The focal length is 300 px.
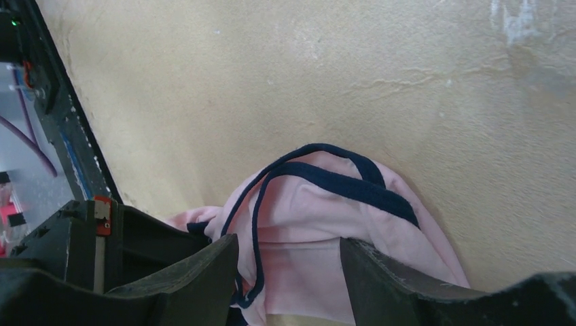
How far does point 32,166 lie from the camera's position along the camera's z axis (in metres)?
0.522

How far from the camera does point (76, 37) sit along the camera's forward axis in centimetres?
31.5

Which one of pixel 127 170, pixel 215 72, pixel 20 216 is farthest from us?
pixel 20 216

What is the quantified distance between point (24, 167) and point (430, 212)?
0.729 metres

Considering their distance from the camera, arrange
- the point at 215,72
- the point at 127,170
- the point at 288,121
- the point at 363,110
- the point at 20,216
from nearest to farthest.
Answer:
the point at 363,110 < the point at 288,121 < the point at 215,72 < the point at 127,170 < the point at 20,216

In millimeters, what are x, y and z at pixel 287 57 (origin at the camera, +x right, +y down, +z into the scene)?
(-3, -57, 154)

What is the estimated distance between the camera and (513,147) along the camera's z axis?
10.3 cm

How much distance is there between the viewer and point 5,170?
0.695 m

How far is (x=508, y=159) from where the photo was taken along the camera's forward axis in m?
0.105

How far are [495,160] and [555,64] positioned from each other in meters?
0.035

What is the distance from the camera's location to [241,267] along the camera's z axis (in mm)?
169

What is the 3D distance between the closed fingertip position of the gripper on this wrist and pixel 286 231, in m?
0.011

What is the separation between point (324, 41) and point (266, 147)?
0.068 metres

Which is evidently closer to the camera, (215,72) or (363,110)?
(363,110)

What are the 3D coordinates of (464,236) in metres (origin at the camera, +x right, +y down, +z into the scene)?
(0.070, 0.028, 0.119)

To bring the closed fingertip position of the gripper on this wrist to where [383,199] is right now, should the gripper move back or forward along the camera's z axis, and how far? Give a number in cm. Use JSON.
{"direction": "back", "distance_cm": 2.2}

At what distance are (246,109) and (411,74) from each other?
9.8 centimetres

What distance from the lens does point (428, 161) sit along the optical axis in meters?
0.122

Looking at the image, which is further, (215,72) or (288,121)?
(215,72)

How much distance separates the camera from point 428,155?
0.121m

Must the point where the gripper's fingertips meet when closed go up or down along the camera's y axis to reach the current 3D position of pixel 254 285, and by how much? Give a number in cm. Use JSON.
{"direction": "down", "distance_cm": 3.1}

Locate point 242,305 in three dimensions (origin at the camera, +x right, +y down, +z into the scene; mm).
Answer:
(-29, 81, 171)

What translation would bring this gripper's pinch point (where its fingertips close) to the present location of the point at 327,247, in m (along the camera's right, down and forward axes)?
(0.020, 0.005, 0.005)

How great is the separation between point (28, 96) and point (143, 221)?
45.5 cm

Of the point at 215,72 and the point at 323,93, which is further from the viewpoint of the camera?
the point at 215,72

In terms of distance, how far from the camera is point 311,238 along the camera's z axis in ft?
0.495

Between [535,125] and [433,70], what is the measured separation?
39mm
